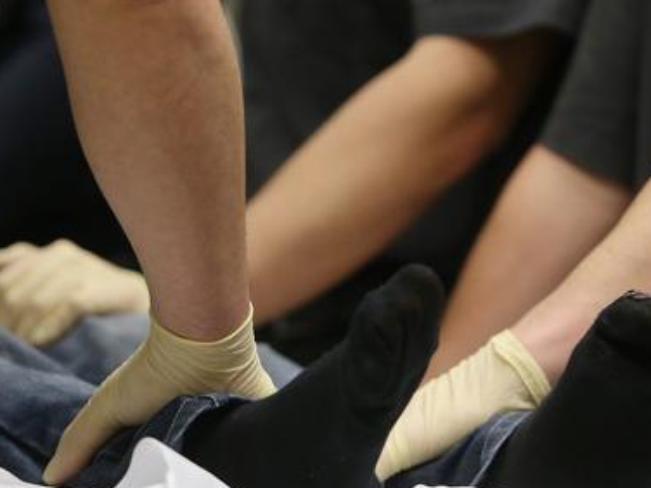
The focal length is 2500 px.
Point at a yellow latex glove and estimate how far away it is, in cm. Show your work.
Location: (156, 388)
Edges: (44, 471), (253, 338)
Size in the image = √((253 − 44)² + (471 − 338)²) = 248 px
True size ≈ 19.4 cm
Depth = focal length × true size ÷ size in the image = 2500 × 19.4 ÷ 248 = 195.6 cm
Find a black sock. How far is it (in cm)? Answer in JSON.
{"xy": [329, 410], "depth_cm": 177.3}
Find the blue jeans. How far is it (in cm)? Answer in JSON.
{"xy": [37, 390], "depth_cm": 217.0}
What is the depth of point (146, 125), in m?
1.780
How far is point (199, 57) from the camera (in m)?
1.780
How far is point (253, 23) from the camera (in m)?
3.171
